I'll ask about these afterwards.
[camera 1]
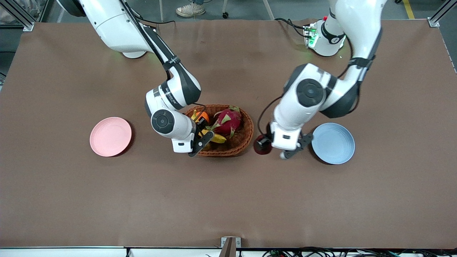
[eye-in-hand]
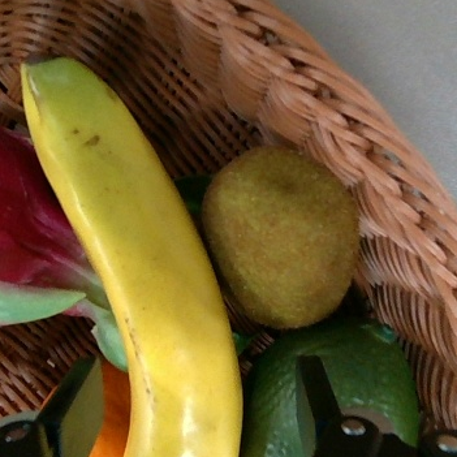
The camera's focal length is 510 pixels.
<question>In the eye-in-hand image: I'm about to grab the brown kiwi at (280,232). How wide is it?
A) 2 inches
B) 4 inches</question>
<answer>A)</answer>
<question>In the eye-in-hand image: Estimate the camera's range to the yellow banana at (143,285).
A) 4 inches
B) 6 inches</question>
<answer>B)</answer>
